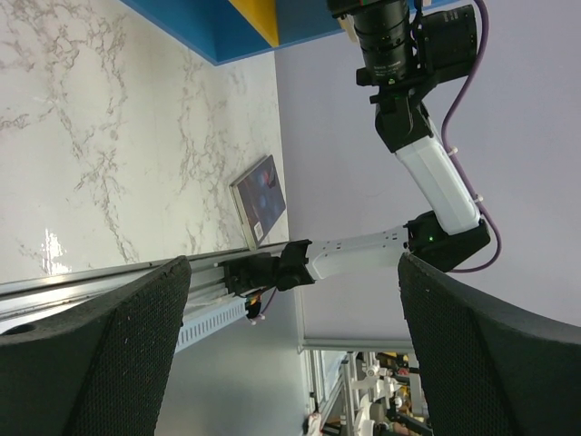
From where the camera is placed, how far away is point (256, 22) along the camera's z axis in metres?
0.565

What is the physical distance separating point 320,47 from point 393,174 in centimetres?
41.8

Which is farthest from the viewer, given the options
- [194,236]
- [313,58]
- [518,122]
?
[313,58]

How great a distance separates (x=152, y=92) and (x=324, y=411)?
1.050 metres

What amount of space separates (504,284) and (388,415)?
88.2cm

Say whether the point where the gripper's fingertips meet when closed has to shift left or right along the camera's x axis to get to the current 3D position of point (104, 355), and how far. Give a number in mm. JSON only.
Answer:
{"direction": "left", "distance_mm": 44}

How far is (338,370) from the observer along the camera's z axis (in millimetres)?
1329

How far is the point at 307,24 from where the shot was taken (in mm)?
635

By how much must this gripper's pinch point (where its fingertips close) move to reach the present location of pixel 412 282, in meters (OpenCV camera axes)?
(0.045, 0.005, -0.018)

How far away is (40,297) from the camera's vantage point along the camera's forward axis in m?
0.351

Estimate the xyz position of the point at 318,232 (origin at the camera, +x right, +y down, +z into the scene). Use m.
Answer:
(0.064, 0.036, 1.019)

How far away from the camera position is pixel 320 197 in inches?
39.92

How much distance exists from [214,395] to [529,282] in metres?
0.751

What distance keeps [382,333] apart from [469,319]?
941 millimetres

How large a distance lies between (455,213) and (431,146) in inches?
4.54

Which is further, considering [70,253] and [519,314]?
[70,253]

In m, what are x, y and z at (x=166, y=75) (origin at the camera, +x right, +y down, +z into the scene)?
(-0.206, -0.229, 0.565)

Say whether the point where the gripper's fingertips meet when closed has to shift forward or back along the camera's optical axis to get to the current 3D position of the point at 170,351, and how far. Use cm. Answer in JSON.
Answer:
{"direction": "back", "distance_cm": 2.2}

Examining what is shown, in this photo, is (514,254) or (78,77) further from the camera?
(514,254)

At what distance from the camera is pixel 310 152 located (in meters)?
1.020

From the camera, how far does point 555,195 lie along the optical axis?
2.686 feet

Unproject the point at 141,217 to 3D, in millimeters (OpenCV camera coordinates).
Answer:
(-213, -2, 489)

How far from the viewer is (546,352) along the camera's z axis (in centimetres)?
6.1

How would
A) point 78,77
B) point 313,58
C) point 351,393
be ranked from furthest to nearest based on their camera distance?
1. point 351,393
2. point 313,58
3. point 78,77

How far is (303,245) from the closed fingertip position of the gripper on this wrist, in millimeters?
553

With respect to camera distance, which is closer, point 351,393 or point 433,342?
point 433,342

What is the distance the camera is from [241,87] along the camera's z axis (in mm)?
806
